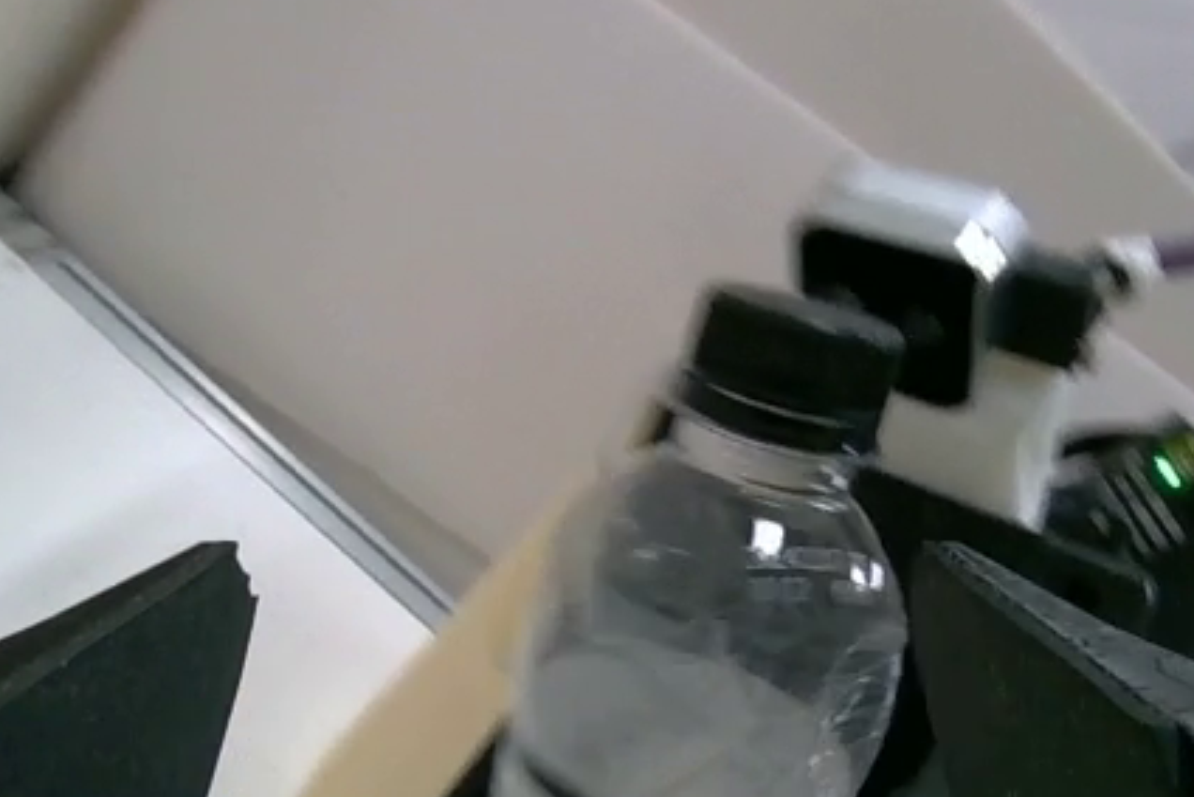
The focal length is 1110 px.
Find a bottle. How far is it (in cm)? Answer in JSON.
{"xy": [713, 640], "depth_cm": 15.3}
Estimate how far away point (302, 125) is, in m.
0.766
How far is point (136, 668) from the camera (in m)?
0.117
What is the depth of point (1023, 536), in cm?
22.4
